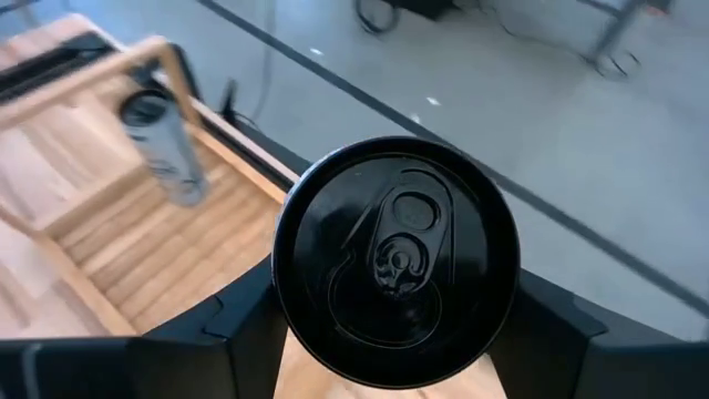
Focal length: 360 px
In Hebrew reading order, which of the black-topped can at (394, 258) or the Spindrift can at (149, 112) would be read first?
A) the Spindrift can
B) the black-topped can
B

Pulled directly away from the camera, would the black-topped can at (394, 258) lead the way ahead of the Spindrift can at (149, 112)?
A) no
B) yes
A

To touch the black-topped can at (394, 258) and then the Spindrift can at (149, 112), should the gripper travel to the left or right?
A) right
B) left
B

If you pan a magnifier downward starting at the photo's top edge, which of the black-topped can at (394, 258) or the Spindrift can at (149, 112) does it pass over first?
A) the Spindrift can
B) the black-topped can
A

